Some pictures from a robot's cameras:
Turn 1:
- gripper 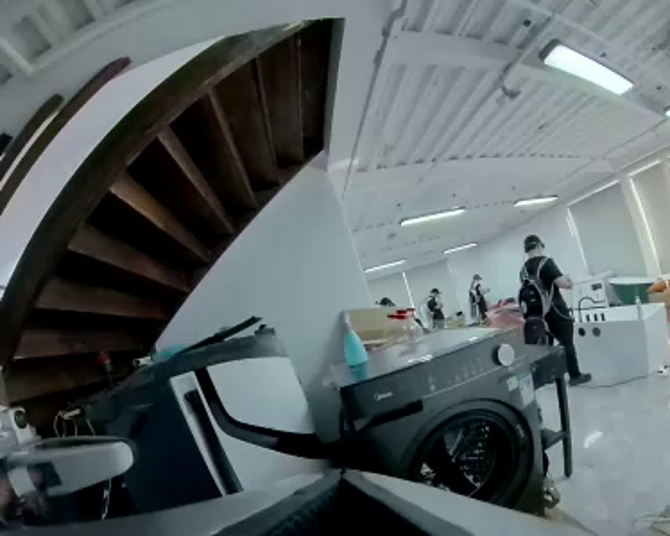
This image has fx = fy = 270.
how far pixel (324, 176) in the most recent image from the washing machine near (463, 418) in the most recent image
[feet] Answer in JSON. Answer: {"answer_ft": 7.2}
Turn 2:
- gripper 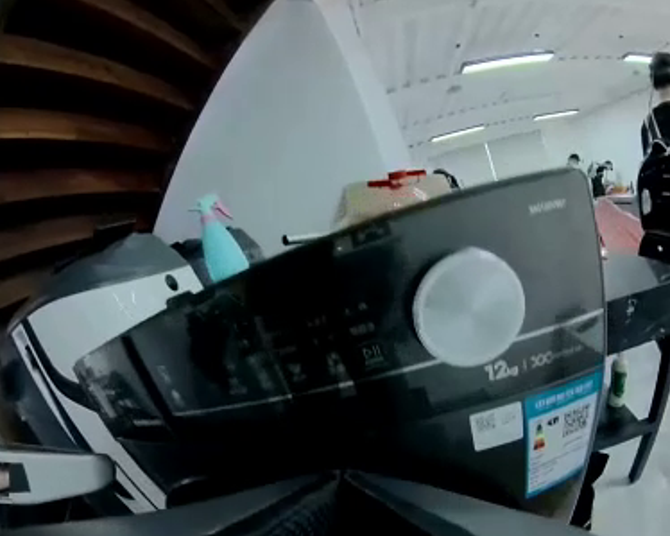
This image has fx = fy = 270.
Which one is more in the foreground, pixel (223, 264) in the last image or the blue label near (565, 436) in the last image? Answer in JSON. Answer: {"answer": "blue label near (565, 436) in the last image"}
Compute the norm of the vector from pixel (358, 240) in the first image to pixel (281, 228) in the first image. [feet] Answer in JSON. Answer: {"answer_ft": 8.8}
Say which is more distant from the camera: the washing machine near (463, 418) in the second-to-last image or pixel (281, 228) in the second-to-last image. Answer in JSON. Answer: {"answer": "pixel (281, 228) in the second-to-last image"}
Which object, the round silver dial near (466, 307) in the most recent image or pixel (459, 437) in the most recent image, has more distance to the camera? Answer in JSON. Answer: {"answer": "pixel (459, 437) in the most recent image"}
